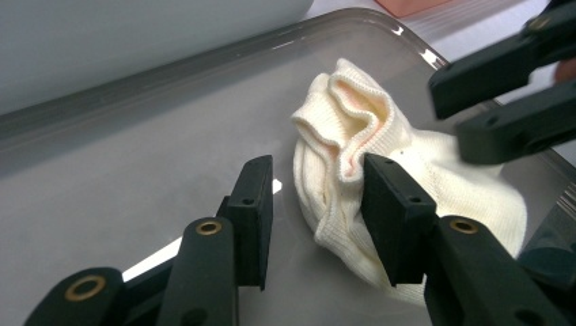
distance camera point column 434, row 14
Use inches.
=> It's about 9.1 in away.
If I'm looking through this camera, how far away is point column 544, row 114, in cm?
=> Roughly 9.4 cm.
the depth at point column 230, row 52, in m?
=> That's 0.157 m.
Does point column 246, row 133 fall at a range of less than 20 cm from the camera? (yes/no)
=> Yes
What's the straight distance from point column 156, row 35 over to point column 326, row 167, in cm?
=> Around 9.1 cm.
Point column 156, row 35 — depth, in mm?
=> It's roughly 124 mm from the lens.
